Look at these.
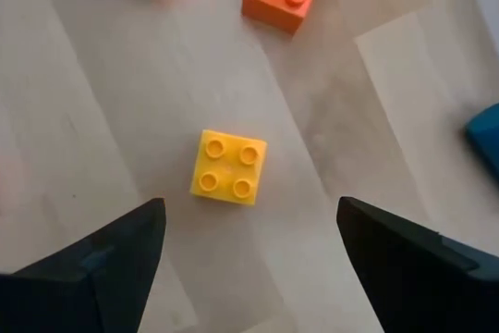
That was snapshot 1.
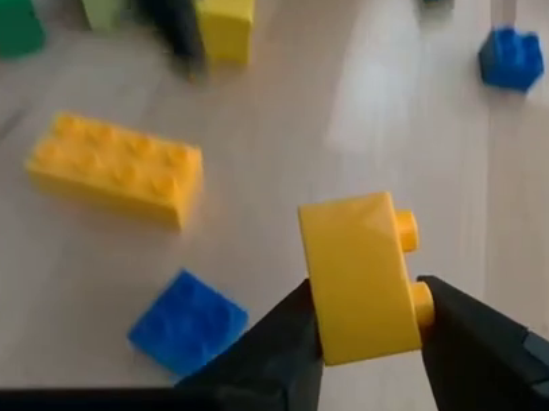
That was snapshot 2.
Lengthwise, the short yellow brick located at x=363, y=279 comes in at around 3 cm.
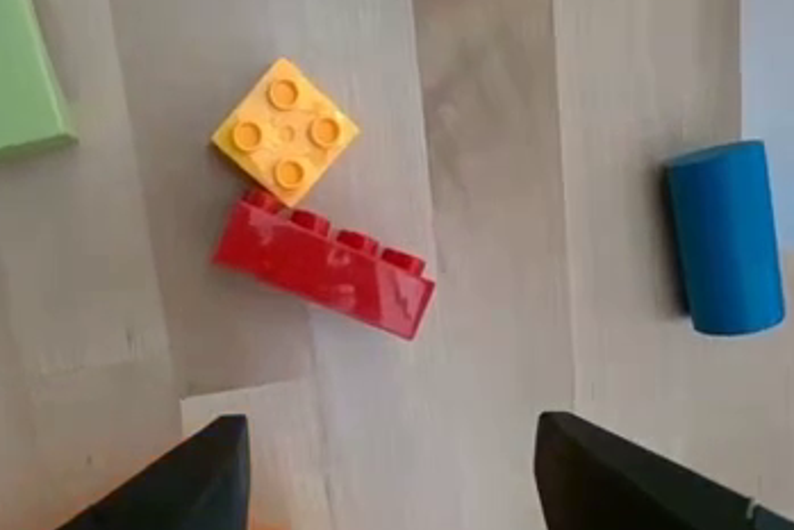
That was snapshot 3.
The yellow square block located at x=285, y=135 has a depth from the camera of 22 cm.
